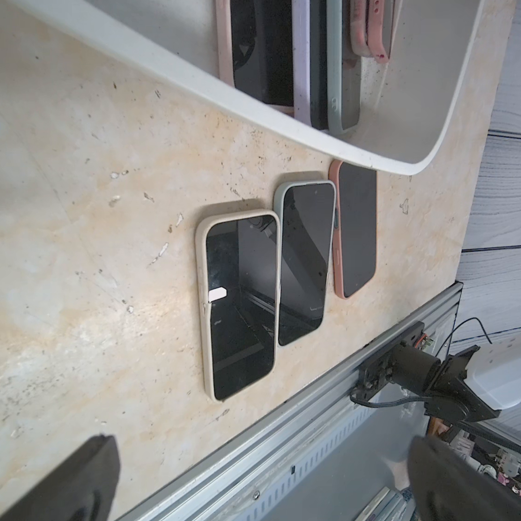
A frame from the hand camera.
1. Relative to the gripper's current aim, how far over and up or down is the pink phone near column 355, row 7?
0.073 metres right, 0.142 metres up.
2. Test item: indicate whether the white-edged phone near column 238, row 239 is located left or right of the gripper.
Left.
3. Along the approach direction, how far is the white-edged phone near column 238, row 239 past the fingertips?
~0.157 metres.
4. For this image, determine the depth of the pink phone near column 355, row 7.
~0.220 metres.
